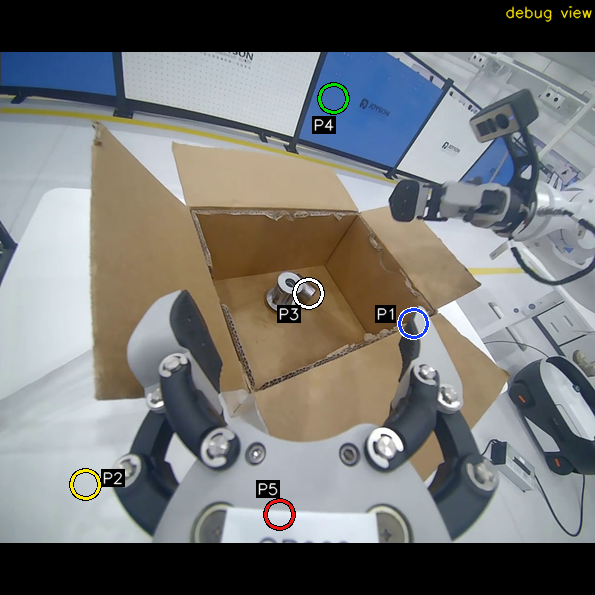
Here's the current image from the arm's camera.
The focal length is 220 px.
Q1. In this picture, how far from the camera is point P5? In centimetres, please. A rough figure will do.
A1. 5 centimeters

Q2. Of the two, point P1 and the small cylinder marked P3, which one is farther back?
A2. The small cylinder marked P3

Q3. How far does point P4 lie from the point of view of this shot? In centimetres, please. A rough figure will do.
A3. 200 centimeters

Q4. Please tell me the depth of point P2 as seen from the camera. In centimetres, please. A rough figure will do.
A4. 22 centimeters

